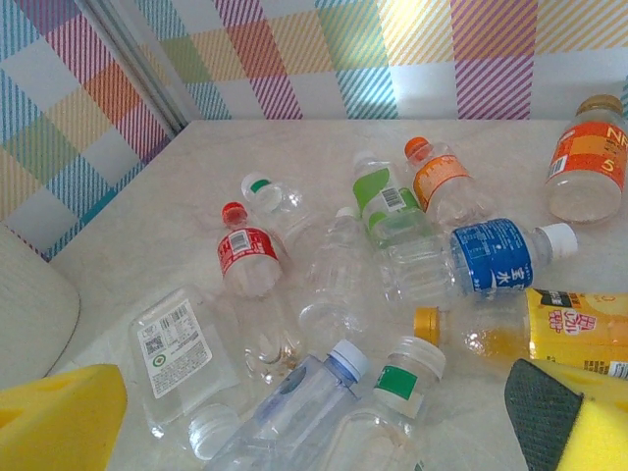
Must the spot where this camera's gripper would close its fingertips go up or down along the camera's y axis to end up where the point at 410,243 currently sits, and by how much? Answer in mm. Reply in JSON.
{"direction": "up", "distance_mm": 29}

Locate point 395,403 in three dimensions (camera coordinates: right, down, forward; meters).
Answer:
(0.060, 0.116, 0.266)

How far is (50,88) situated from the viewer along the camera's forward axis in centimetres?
65.7

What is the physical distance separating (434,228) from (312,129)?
0.341 m

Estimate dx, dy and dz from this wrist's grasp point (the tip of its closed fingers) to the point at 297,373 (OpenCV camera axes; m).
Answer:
(-0.011, 0.075, 0.217)

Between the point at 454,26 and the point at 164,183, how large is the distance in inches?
20.09

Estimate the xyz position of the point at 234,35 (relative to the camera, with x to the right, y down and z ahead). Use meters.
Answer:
(-0.121, -0.322, 0.613)

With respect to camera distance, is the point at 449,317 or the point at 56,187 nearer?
the point at 449,317

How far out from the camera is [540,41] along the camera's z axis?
0.417 meters

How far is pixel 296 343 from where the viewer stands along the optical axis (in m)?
0.337

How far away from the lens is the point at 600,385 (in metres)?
0.074

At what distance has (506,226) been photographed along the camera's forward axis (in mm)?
310

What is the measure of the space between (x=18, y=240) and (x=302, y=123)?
0.440 metres

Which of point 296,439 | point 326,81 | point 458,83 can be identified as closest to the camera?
point 296,439

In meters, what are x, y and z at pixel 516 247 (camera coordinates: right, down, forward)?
(0.161, 0.008, 0.298)

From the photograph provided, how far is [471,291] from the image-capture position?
309 millimetres

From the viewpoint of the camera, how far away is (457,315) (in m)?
0.299

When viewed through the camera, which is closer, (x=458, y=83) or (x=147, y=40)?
(x=458, y=83)

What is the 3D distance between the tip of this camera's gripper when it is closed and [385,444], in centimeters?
19.9

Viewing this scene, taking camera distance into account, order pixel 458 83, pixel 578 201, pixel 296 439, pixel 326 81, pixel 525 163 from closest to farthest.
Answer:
pixel 296 439 → pixel 578 201 → pixel 525 163 → pixel 458 83 → pixel 326 81

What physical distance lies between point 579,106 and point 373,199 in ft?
0.928

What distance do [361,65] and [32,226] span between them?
2.010ft

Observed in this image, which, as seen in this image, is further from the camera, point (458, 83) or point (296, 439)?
point (458, 83)

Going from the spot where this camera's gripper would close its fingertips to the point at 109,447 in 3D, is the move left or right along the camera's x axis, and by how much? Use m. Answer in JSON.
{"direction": "left", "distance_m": 0.047}

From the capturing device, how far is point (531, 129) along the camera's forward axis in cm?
46.2

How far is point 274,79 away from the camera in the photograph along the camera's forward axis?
0.641 metres

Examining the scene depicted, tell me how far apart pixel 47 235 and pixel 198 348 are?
1.687 feet
